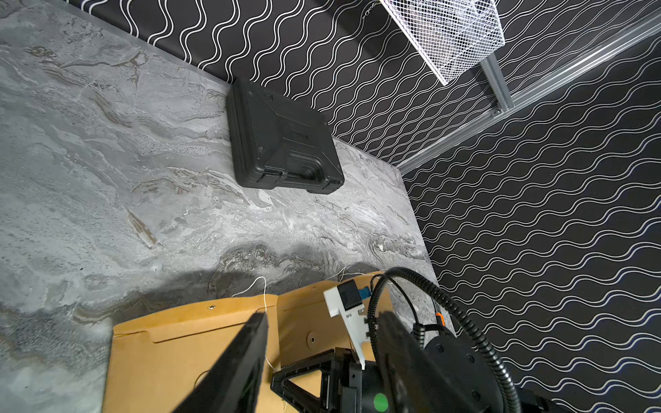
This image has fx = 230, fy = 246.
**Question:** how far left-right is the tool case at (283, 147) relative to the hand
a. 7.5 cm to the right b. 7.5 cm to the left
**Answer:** b. 7.5 cm to the left

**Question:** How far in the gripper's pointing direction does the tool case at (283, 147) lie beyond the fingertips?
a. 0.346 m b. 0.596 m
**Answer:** a. 0.346 m

